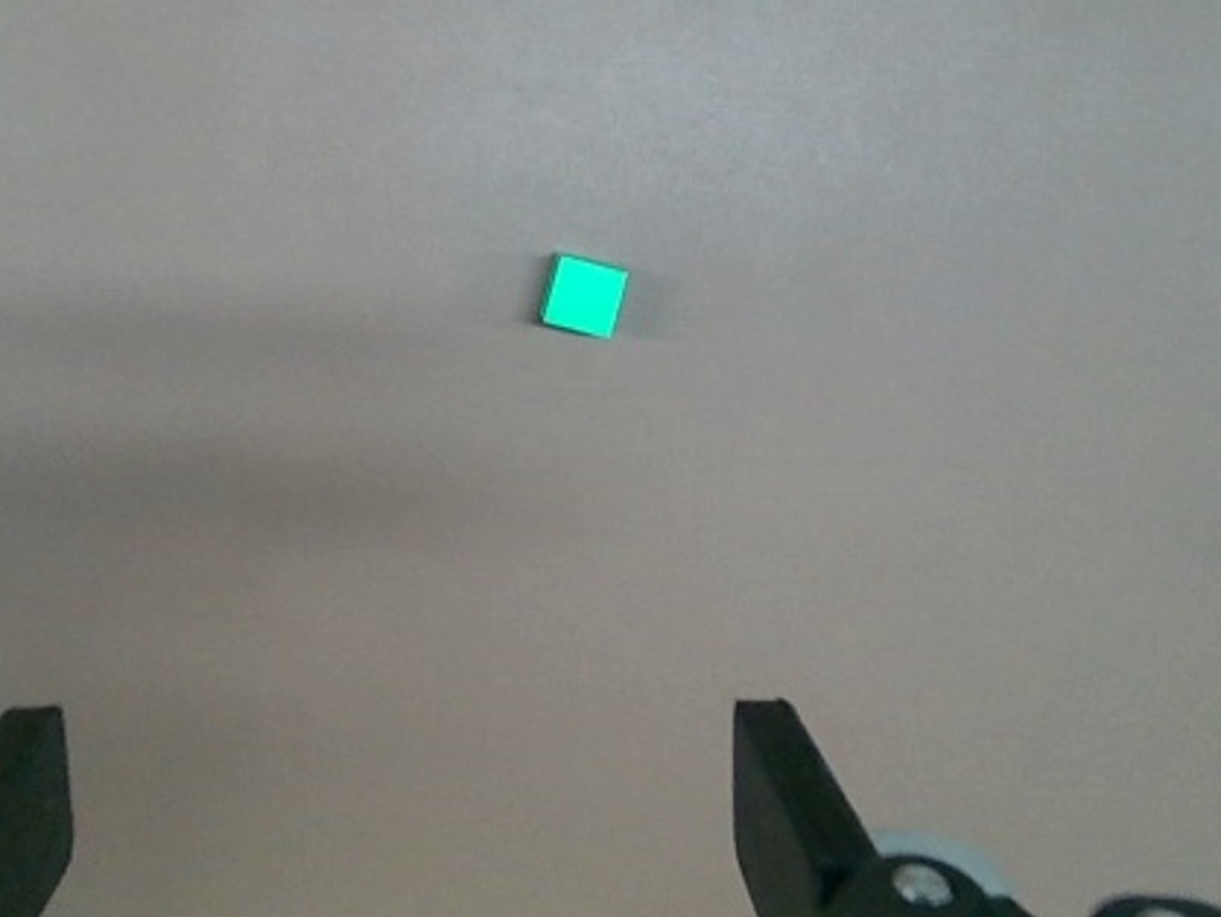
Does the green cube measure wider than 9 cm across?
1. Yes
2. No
2.
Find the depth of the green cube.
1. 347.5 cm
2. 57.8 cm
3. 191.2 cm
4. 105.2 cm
2.
